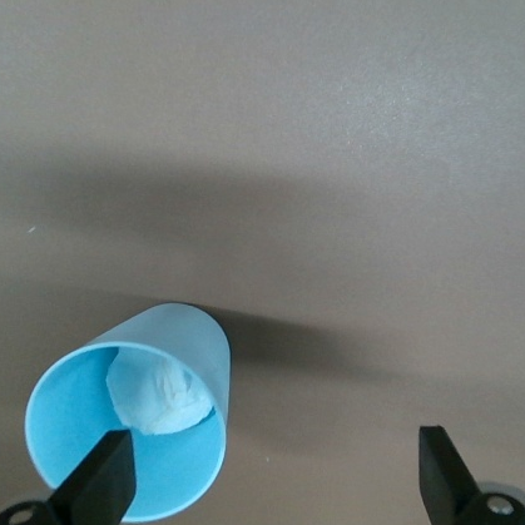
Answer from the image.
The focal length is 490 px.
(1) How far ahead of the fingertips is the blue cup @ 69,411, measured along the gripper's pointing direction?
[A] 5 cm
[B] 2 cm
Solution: [A]
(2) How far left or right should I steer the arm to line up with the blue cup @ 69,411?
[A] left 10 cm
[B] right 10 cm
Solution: [A]
